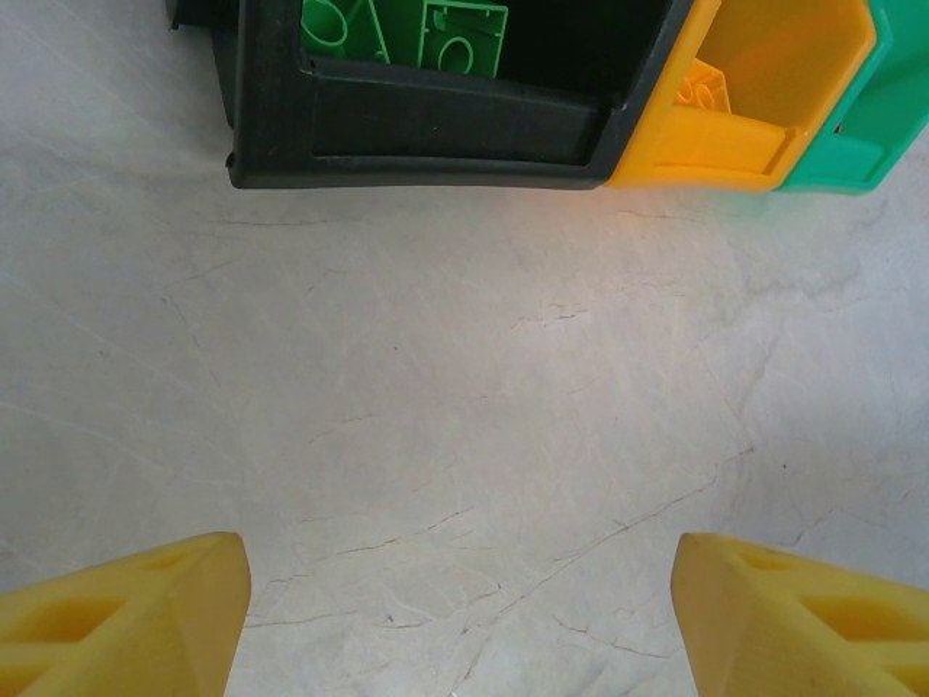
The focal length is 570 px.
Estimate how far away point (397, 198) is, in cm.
17.7
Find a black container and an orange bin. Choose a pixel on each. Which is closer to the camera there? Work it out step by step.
Black container: pixel (317, 122), depth: about 12.1 cm
Orange bin: pixel (756, 73), depth: about 25.0 cm
Comparison: 12.1 < 25.0
Closer: black container
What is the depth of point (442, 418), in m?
0.172
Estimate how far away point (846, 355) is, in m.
0.342
